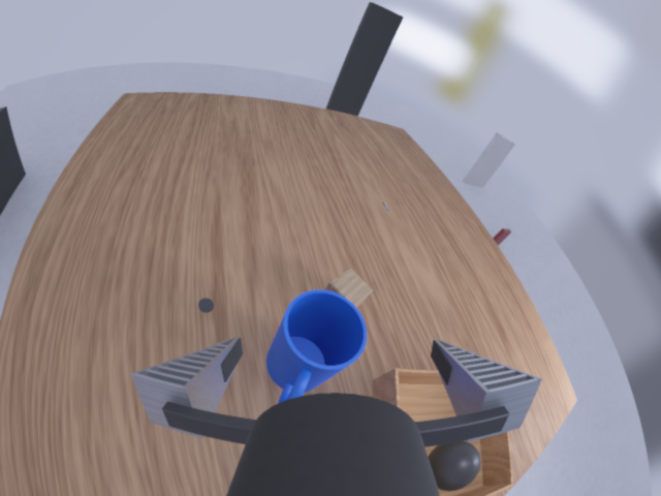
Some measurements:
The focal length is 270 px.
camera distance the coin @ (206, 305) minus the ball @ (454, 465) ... 10cm
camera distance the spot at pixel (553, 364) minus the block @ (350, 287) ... 9cm
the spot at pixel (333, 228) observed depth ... 45cm
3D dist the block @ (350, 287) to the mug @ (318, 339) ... 8cm
